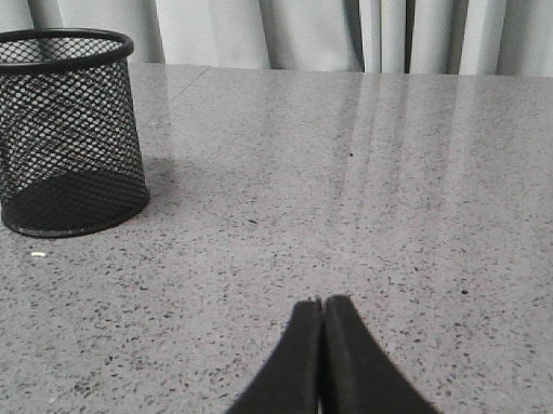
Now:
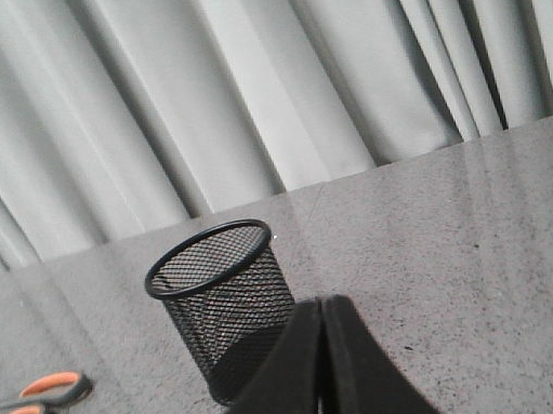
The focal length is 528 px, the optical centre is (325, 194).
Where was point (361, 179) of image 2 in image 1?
[251, 75]
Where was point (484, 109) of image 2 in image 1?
[394, 47]
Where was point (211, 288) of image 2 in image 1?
[34, 75]
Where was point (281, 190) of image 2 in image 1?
[159, 60]
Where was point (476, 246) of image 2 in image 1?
[351, 155]
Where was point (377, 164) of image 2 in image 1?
[271, 67]
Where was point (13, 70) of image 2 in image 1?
out of view
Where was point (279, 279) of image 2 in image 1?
[128, 104]
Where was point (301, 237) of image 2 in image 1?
[167, 105]
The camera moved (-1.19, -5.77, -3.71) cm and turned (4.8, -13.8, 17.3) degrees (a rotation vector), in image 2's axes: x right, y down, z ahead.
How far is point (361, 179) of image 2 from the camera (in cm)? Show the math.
Same point in image 1: (251, 75)
Lens distortion: small
Without the rotation = (251, 75) rotated by (-4.8, 13.8, -17.3) degrees = (352, 129)
Parallax in y = 129 - 179 = -50 px
Pixels from centre = 129 - 194 = -65 px
Depth = (focal length × move down - pixels from centre × move ahead) / parallax = (528 × (-5.77) - (-65) × (-3.71)) / (-50) = (-3046.56 - 241.15) / (-50) = -3287.71 / (-50) = 65.8 cm
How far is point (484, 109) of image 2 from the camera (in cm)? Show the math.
Same point in image 1: (394, 47)
Lens distortion: small
Without the rotation = (394, 47) rotated by (-4.8, 13.8, -17.3) degrees = (482, 53)
Parallax in y = 53 - 109 = -56 px
Pixels from centre = 53 - 194 = -141 px
Depth = (focal length × move down - pixels from centre × move ahead) / parallax = (528 × (-5.77) - (-141) × (-3.71)) / (-56) = (-3046.56 - 523.11) / (-56) = -3569.67 / (-56) = 63.7 cm
